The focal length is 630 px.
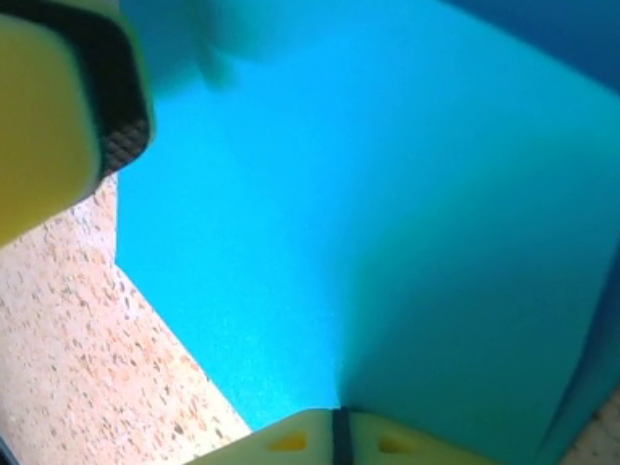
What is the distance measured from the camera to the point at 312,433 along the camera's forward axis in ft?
0.27

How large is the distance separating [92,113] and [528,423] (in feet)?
0.18

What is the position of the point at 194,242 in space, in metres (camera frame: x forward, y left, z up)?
(0.112, 0.020, -0.002)

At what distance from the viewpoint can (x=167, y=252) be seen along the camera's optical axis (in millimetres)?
122

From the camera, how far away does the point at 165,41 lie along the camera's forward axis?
98 mm

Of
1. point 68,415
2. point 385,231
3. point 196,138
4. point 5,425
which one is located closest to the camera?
point 385,231

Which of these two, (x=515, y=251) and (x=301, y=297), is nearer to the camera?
(x=515, y=251)

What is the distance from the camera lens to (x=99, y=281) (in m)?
0.16

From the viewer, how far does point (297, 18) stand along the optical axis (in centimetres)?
7.4

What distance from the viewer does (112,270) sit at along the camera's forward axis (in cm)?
15.0

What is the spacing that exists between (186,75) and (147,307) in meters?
0.06

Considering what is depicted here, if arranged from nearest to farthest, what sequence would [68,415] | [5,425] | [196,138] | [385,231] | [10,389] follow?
[385,231]
[196,138]
[68,415]
[10,389]
[5,425]

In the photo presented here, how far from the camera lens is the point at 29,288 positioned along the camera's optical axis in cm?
21.2

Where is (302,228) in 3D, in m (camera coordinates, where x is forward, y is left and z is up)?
(0.086, 0.001, 0.001)

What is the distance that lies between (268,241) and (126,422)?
0.351 ft

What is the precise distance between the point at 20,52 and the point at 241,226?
0.163ft

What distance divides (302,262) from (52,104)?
4.2cm

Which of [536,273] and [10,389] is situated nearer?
[536,273]

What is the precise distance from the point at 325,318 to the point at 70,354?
0.447 ft

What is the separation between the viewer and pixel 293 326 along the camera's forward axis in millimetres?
96

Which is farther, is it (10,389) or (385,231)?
(10,389)

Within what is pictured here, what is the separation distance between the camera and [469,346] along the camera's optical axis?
0.07 m

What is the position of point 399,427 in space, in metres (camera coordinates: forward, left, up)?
(0.083, -0.012, -0.025)
